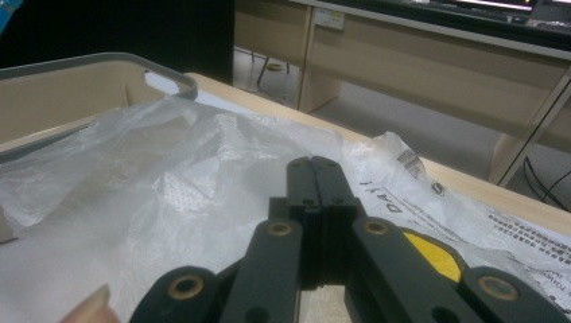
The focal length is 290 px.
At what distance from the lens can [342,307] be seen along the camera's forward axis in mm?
240

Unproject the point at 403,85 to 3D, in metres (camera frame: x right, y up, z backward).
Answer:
(0.625, 0.403, -1.543)

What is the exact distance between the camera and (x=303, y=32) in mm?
1710

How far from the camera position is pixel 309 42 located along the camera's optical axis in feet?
5.62

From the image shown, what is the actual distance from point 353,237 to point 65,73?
48.0 centimetres

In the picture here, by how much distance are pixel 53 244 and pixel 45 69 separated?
0.824ft

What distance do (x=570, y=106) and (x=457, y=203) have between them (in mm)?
1399

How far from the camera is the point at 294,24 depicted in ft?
5.63

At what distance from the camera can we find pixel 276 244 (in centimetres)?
6.5

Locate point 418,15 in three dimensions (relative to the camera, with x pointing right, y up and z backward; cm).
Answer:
(60.0, 65.9, -131.0)

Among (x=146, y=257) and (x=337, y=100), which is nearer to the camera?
(x=146, y=257)

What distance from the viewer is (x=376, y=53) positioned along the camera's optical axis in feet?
5.02

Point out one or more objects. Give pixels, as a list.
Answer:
- bag (169, 174)

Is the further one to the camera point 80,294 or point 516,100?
point 516,100

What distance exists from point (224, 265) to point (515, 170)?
66.10 inches

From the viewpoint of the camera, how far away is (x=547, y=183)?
161.8 centimetres

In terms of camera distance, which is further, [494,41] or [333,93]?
[333,93]

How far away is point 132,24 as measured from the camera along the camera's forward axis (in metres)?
1.18
